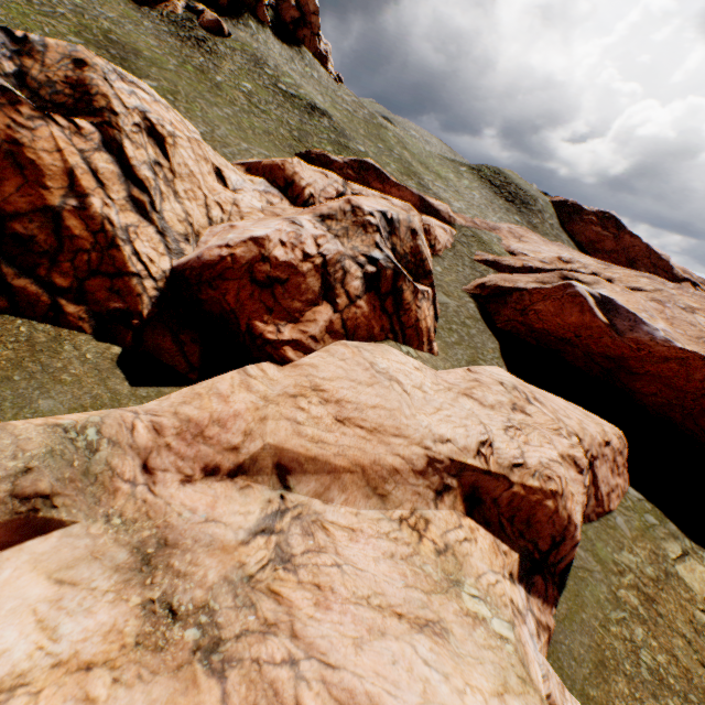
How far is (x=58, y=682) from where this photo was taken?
238 inches

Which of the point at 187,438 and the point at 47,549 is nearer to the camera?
the point at 47,549

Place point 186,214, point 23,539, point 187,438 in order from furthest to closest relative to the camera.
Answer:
point 186,214 > point 187,438 > point 23,539

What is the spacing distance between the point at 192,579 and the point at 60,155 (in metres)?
15.0

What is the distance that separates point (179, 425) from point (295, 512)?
466 cm

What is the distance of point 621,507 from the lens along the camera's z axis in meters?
19.0

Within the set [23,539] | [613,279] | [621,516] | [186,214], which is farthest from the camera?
[613,279]

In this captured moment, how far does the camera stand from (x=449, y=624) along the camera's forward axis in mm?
7930

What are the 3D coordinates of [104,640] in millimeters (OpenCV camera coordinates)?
(-4699, 5449, 6668)

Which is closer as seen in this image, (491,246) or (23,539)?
(23,539)

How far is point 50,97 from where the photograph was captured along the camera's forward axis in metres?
14.0

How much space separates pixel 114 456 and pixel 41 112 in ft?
41.7

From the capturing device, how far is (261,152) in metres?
31.6

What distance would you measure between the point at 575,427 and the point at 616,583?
6634mm

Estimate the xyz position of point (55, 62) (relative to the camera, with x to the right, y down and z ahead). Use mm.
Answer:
(-12133, -11863, 14406)

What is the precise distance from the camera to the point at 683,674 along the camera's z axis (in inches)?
531

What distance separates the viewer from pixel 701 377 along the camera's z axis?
2328 cm

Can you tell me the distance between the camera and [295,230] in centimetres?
1596

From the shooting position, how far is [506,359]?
990 inches

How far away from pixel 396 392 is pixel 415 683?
917cm

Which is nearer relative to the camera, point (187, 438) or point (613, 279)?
point (187, 438)

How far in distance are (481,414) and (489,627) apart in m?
8.23

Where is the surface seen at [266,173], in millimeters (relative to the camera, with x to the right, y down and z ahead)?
(-6305, -13052, 25703)
